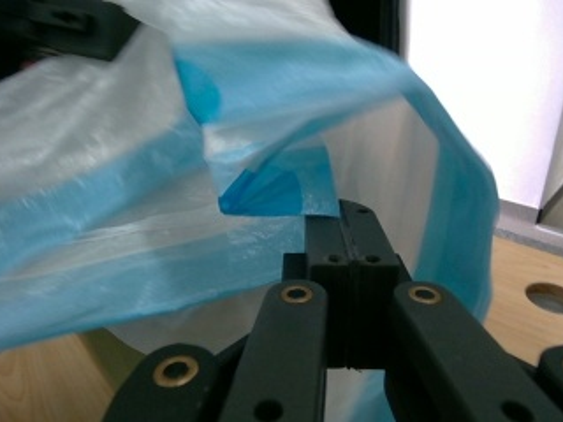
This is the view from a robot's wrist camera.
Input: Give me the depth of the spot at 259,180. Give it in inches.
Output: The depth is 4.3 in.
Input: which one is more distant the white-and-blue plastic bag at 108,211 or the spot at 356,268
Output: That's the white-and-blue plastic bag at 108,211.
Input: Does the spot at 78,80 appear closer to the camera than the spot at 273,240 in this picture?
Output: no
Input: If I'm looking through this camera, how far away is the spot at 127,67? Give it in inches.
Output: 6.3 in.
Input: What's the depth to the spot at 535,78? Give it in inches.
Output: 55.8 in from the camera.
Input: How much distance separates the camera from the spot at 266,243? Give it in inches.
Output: Around 4.8 in.
